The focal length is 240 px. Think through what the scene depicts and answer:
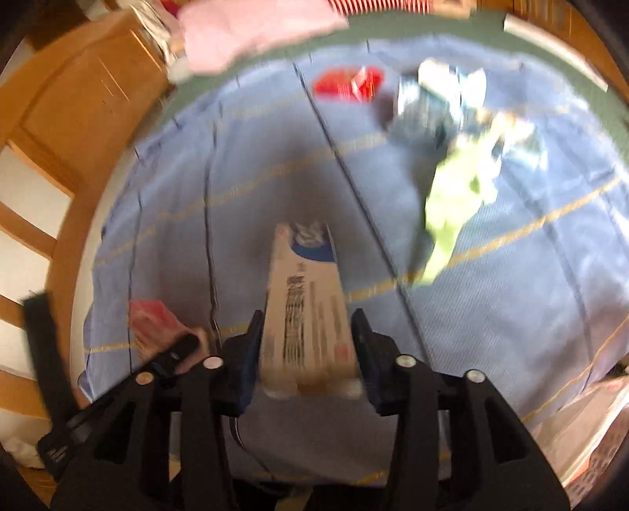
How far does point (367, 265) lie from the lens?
0.193m

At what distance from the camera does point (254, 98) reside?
357mm

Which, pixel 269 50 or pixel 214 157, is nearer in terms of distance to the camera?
pixel 214 157

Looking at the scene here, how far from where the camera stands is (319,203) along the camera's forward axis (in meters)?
0.230

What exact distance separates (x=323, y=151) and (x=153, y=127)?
1.914 feet

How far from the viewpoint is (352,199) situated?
8.72 inches

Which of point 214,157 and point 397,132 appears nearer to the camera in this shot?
point 397,132

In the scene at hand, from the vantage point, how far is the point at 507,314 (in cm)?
14.1

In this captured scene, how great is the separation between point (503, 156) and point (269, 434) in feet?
1.186

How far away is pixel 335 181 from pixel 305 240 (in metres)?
0.107

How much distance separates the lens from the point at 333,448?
0.465ft

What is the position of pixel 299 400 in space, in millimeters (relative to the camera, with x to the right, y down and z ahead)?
(-9, 113, 164)

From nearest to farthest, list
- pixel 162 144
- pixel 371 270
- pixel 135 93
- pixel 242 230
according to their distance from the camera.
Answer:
pixel 371 270, pixel 242 230, pixel 162 144, pixel 135 93

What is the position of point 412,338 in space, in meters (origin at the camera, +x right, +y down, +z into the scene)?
(0.075, 0.062, 0.161)

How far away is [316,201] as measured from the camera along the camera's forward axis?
0.231 m

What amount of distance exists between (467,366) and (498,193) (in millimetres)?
162

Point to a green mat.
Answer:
(413, 28)

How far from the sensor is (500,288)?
0.495ft
